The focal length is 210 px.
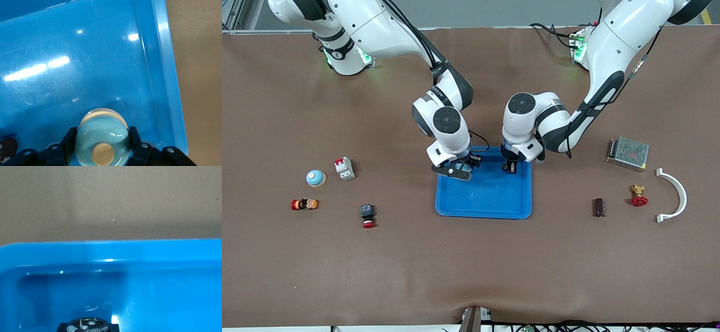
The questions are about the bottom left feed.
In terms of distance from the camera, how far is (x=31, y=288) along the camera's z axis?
15.0cm

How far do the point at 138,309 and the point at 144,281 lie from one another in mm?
24

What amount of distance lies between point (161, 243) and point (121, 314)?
69 mm

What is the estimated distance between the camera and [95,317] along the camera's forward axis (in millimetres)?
161

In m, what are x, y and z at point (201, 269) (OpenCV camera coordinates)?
(0.076, 0.018, 0.176)

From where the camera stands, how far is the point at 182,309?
0.17 metres

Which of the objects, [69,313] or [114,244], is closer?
[114,244]

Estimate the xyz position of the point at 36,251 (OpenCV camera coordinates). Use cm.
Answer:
(-4.4, 0.1, 12.1)

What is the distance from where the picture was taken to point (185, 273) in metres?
0.17

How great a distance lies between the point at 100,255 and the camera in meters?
0.13

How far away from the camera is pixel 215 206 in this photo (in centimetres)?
17.8

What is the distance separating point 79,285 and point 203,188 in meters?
0.13

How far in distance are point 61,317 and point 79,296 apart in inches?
0.87

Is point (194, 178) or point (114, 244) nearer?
point (114, 244)

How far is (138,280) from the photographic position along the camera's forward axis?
0.544 feet

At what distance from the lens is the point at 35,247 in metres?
0.12

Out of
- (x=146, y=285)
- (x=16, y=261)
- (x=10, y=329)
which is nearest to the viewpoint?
(x=16, y=261)

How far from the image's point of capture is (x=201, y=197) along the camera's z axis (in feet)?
0.57

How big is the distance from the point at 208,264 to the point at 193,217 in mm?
42

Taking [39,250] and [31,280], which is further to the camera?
[31,280]

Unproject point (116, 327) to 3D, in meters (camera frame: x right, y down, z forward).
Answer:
(0.004, 0.059, 0.150)

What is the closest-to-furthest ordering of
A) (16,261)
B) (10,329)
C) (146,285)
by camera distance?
1. (16,261)
2. (10,329)
3. (146,285)
